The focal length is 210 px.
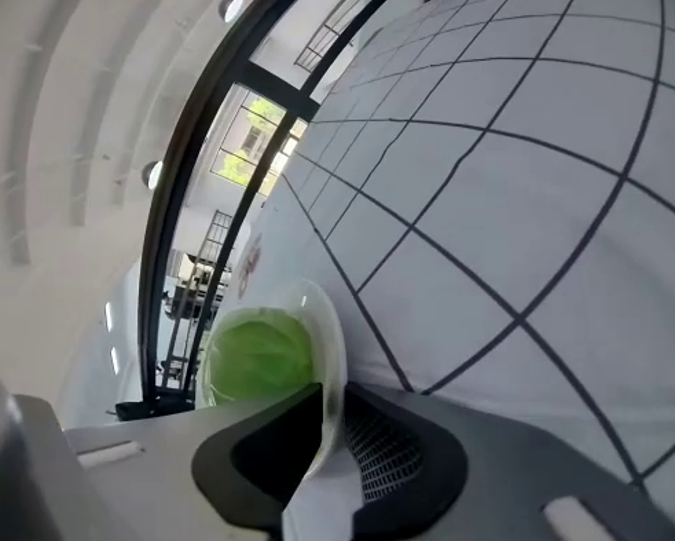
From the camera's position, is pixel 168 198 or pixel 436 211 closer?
pixel 436 211

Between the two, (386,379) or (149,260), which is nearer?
(386,379)

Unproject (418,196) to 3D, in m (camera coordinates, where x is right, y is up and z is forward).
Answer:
(0.047, 0.043, 0.114)

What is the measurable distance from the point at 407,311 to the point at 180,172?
1.954 feet

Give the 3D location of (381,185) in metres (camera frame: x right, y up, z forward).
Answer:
(0.032, 0.062, 0.144)

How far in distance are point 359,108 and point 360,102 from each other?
1.2 cm

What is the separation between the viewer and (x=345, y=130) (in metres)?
0.229

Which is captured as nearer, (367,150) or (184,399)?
(367,150)

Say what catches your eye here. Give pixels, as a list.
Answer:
- glossy translucent plastic bowl (334,321)

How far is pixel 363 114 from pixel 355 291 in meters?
0.205

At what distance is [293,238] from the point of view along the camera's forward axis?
0.241m

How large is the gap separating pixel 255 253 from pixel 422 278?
339 millimetres

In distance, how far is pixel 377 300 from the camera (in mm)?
115

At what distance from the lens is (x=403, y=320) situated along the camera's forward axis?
9.8 centimetres

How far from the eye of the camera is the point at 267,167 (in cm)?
52.6

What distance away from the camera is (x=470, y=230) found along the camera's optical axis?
8.4 centimetres

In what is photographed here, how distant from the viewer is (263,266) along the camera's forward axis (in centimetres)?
30.5

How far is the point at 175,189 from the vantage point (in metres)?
0.436
